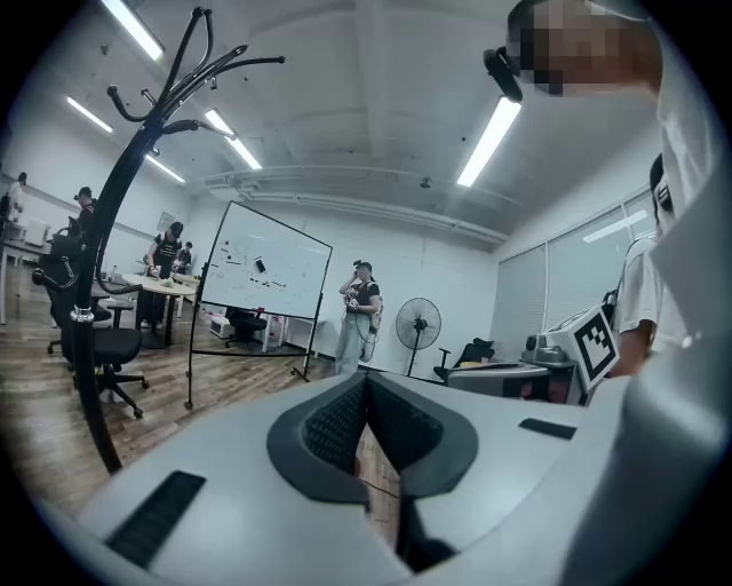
[request] Estimate how far from the lens pixel column 231, row 298 is.
[reply] 129 centimeters.
[request] Quick one: depth of pixel column 435, row 142?
[reply] 213 centimeters.
[request] what depth is pixel column 317, row 143 at
[reply] 253 centimeters.
